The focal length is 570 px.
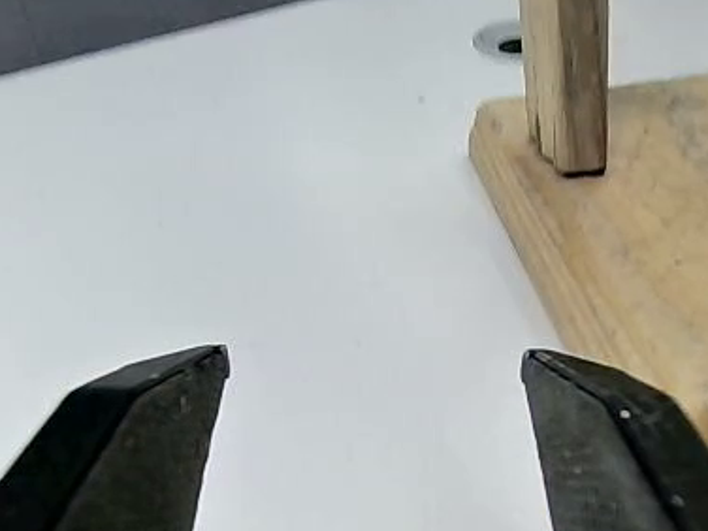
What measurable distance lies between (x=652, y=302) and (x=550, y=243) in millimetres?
41

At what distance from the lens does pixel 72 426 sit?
0.067 m

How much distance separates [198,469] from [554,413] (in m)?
0.058

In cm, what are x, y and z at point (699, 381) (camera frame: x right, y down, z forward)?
(9.8, 3.3, 15.4)

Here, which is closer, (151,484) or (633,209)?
(151,484)

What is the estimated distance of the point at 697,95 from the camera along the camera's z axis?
0.869 feet

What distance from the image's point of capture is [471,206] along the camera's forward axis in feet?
0.848

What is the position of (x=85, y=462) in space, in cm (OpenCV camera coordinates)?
(-2.9, 2.1, 6.2)

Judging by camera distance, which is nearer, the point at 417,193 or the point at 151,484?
the point at 151,484

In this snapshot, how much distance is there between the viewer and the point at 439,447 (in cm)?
16.9

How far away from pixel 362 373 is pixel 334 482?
42mm

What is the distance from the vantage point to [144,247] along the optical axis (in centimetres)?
25.2

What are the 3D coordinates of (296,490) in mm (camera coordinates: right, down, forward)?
(-17, 66, 162)

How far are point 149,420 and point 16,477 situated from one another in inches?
0.68

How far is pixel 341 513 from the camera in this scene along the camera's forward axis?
0.511 ft

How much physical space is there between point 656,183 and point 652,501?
7.75 inches

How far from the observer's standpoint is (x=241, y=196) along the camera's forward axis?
10.80 inches

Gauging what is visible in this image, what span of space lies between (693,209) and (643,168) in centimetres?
2.8

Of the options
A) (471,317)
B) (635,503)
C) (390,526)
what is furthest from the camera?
(471,317)

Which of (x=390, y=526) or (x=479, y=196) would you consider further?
(x=479, y=196)

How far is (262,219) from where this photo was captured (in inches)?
10.28

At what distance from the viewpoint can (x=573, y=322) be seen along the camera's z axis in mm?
191

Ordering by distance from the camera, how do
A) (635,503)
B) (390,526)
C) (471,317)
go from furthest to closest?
(471,317) > (390,526) > (635,503)
